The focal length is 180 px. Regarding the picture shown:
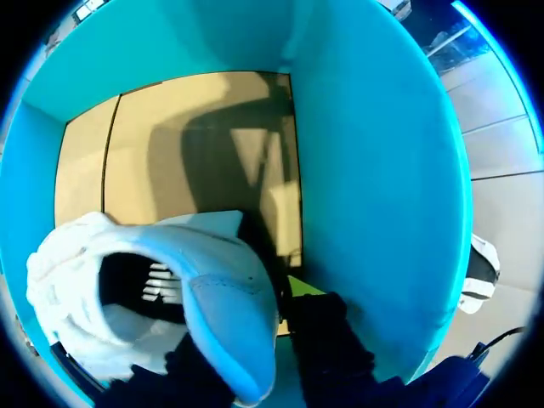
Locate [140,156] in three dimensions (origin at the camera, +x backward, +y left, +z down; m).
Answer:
(-0.139, 0.129, -0.051)

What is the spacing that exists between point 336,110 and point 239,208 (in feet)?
0.349

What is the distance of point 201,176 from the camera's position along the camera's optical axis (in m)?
0.147

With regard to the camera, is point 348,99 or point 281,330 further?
point 281,330

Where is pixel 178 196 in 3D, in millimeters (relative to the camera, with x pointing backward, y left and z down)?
(-144, 82, -10)

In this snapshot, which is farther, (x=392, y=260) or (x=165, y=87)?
(x=165, y=87)

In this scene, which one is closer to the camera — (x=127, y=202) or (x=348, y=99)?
(x=348, y=99)

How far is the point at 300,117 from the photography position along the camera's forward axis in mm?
144

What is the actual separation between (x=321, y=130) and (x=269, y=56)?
0.357 feet

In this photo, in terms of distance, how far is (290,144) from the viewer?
15.7 centimetres

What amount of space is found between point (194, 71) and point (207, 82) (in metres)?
0.024

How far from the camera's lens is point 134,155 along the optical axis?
0.138 metres

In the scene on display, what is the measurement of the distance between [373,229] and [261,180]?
10.7 cm

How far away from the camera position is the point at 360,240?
74 millimetres

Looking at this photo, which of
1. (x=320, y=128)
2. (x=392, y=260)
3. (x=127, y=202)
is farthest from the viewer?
(x=127, y=202)

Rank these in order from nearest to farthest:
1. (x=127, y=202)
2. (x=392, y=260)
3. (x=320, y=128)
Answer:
(x=392, y=260), (x=320, y=128), (x=127, y=202)

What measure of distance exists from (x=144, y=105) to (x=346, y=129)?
8.00 inches

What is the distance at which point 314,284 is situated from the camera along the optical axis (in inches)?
5.17

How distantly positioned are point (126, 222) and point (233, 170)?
0.121 meters

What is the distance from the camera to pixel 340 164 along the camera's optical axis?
3.52 inches

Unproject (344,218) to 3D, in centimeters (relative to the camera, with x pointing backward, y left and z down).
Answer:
(-8.8, -3.9, 0.5)

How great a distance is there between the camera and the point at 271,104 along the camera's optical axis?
156 millimetres

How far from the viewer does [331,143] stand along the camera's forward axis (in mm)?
96
